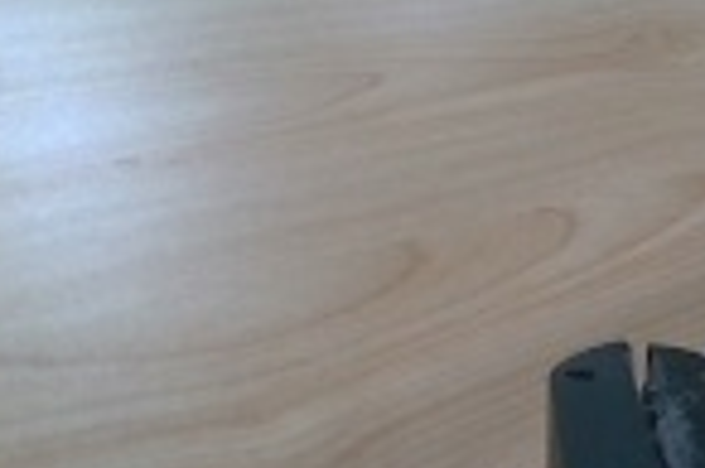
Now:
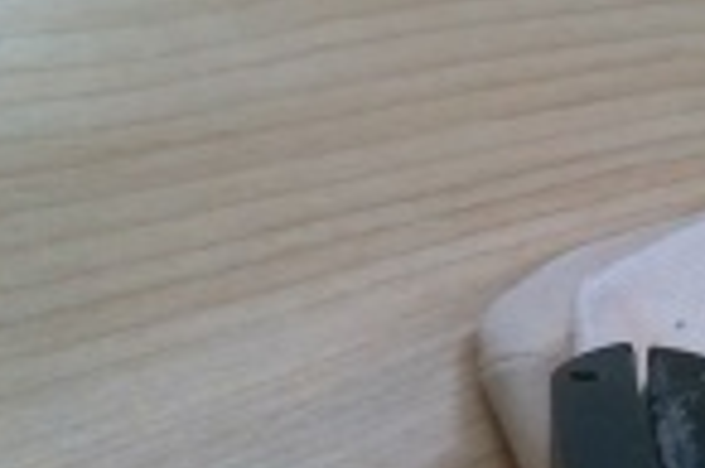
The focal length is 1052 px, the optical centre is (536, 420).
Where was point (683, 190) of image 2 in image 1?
out of view
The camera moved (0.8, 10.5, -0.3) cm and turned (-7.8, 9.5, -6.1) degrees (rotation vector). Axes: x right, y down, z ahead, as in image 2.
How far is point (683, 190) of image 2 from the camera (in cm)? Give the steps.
Match in image 1: out of view, so can't triangulate
Depth by eye ≈ 18.6 cm
